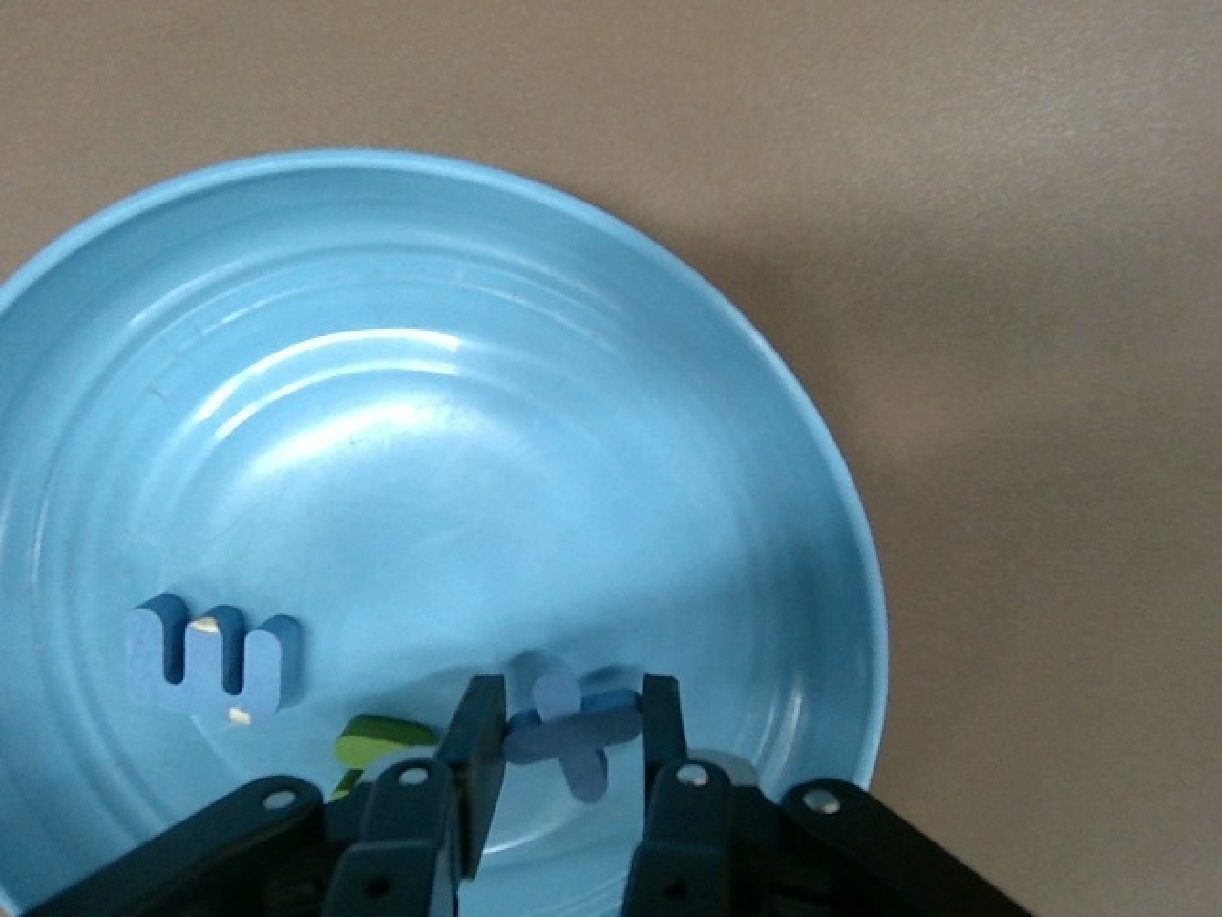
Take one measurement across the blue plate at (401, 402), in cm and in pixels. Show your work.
Real size ≈ 12.3 cm
Edge pixels: (355, 151), (439, 724)
Size in the image = √((439 - 355)² + (724 - 151)²) = 579 px
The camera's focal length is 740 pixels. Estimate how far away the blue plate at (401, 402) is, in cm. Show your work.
Distance from the camera = focal length · real size / size in the image = 740 · 12.3 / 579 = 15.7 cm
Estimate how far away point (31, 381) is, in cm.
14.7
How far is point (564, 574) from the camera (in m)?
0.165
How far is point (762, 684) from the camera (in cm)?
16.4
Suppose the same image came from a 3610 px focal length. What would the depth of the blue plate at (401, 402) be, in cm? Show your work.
Distance from the camera = focal length · real size / size in the image = 3610 · 12.3 / 579 = 76.7 cm
